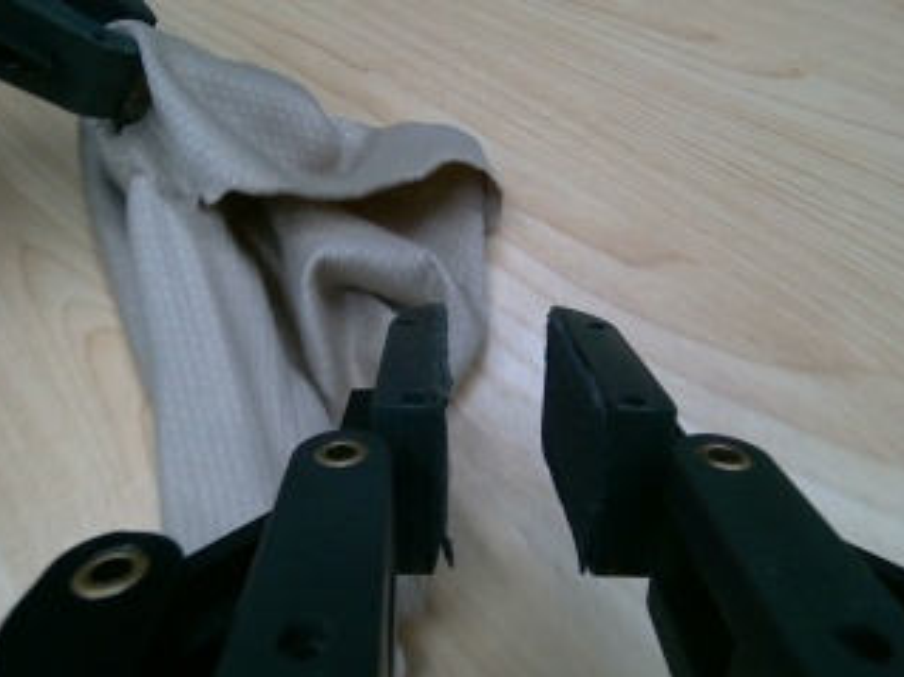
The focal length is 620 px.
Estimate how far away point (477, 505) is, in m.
0.14
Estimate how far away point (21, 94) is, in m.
0.23
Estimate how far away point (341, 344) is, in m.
0.16
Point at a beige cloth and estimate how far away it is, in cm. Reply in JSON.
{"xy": [290, 222], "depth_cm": 16.2}
